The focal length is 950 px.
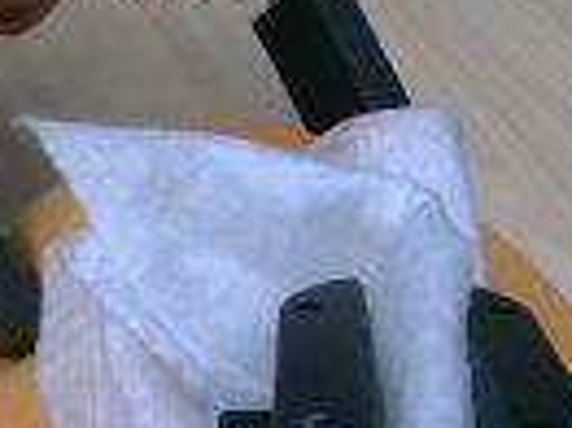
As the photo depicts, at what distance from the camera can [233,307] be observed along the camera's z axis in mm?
106

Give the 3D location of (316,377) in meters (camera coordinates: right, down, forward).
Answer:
(0.003, 0.014, 0.081)

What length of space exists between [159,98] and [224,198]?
0.199m

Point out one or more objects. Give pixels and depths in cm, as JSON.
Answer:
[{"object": "crumpled white tissue", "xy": [251, 264], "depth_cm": 11.1}]

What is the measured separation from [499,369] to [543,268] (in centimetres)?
18.5

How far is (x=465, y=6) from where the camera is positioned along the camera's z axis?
1.133ft

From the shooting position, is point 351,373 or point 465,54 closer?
point 351,373

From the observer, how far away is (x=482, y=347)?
0.286 feet

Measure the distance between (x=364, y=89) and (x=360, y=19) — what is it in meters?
0.014

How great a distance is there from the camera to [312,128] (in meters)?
0.186

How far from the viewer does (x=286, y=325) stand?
0.090 meters

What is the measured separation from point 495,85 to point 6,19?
6.34 inches

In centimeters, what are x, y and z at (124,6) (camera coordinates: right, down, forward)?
(-5.7, -7.3, 34.2)

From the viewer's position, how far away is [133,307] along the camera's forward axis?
10.8 cm

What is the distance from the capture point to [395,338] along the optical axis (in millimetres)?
92

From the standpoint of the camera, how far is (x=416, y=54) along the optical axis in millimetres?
326

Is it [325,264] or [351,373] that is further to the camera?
[325,264]
